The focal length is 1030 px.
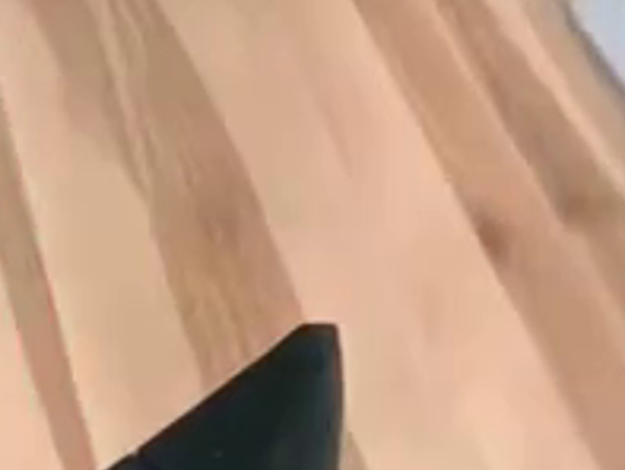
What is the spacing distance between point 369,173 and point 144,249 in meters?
0.107

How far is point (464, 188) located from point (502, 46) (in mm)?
104

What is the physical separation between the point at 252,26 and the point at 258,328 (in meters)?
0.169

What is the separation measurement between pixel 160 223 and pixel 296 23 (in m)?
0.141

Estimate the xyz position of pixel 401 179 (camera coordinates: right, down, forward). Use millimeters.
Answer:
(41, -25, 464)

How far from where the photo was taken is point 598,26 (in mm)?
528

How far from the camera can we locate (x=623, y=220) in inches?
18.51

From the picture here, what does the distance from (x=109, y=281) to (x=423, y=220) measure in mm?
135

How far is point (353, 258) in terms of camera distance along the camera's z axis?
434mm

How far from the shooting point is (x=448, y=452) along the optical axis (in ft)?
1.276

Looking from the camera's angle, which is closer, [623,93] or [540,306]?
[540,306]

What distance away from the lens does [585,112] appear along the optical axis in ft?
1.673

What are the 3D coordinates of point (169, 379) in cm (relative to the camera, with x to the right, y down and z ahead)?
(-5.1, 5.3, 38.8)

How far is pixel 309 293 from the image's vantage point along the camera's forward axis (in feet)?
1.380

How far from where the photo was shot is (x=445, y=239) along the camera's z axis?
0.447 metres

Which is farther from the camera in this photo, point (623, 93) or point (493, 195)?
point (623, 93)

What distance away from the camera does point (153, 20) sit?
497mm

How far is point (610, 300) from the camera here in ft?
1.453

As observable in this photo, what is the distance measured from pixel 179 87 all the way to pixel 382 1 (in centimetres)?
12.5

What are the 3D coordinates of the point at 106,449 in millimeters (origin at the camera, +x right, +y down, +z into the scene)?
(-70, 74, 369)
